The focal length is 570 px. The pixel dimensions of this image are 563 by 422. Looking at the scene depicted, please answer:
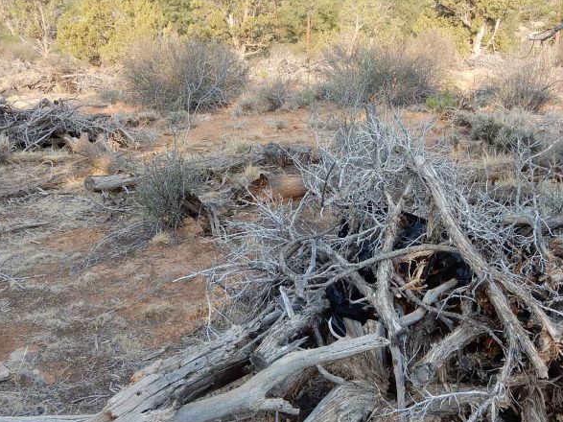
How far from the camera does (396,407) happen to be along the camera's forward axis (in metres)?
2.51

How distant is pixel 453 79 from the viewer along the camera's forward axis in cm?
1462

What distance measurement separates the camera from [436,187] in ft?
9.05

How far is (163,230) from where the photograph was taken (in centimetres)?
623

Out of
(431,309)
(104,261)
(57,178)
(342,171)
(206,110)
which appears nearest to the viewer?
(431,309)

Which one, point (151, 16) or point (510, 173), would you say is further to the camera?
point (151, 16)

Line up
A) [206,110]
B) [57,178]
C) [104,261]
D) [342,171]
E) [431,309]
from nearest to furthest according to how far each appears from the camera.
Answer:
1. [431,309]
2. [342,171]
3. [104,261]
4. [57,178]
5. [206,110]

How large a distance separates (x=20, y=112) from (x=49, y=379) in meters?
8.19

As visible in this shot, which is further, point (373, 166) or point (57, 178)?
point (57, 178)

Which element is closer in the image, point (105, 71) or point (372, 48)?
point (372, 48)

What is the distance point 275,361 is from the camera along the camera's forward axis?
2.59m

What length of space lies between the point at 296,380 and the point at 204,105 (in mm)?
11342

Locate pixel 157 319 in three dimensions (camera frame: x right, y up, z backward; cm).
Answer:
(-93, -84, -450)

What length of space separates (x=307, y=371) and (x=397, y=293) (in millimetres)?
616

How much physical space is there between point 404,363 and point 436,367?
0.16 meters

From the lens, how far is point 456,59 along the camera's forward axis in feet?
56.8

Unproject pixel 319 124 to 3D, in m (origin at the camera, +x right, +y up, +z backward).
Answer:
(0.67, 1.48, -9.66)

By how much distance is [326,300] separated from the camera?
3.11 m

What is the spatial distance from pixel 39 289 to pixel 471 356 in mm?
3811

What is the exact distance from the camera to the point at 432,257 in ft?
10.1

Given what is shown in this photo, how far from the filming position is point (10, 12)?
2793cm

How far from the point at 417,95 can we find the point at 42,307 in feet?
33.1

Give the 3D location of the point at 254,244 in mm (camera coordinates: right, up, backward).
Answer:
(-167, -219, -3789)
